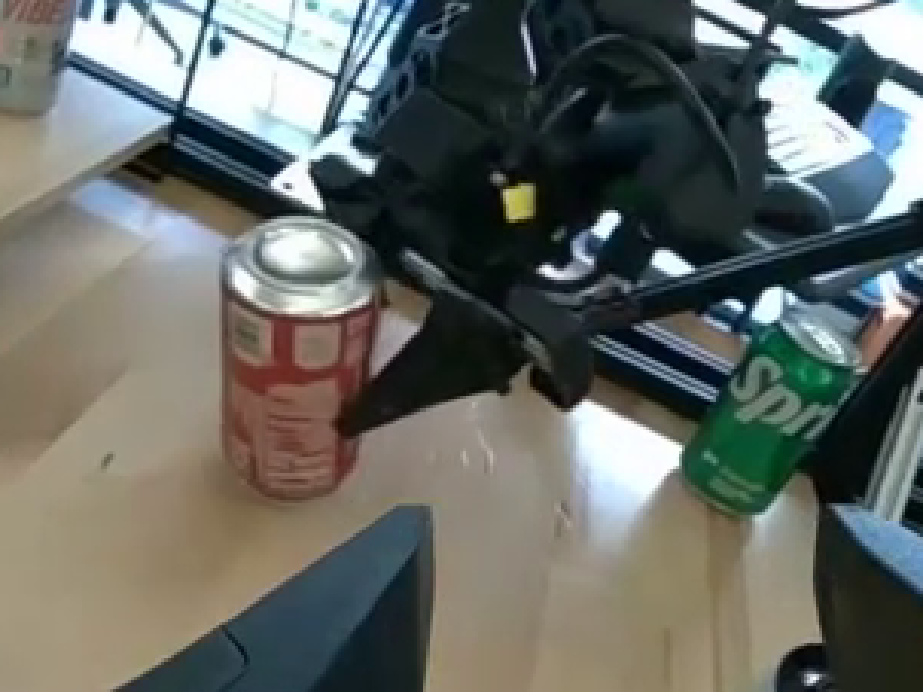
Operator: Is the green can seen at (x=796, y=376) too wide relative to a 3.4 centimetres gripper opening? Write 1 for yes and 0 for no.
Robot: 1
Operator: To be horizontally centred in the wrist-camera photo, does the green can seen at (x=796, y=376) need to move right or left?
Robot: left
